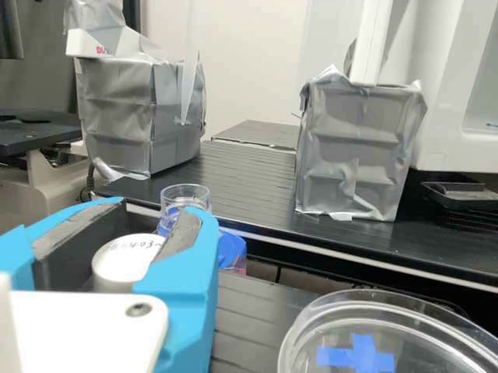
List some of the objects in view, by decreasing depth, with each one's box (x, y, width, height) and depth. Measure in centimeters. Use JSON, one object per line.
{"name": "white machine", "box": [0, 149, 89, 85], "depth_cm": 39.8}
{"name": "silver tape-covered box", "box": [75, 58, 130, 118], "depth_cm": 33.9}
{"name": "black plastic tray", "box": [422, 182, 76, 29], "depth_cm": 28.6}
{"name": "silver tape-covered box", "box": [295, 66, 131, 155], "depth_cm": 27.9}
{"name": "white machine", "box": [350, 0, 148, 173], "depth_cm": 27.3}
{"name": "clear plastic cup", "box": [157, 183, 54, 54], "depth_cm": 25.5}

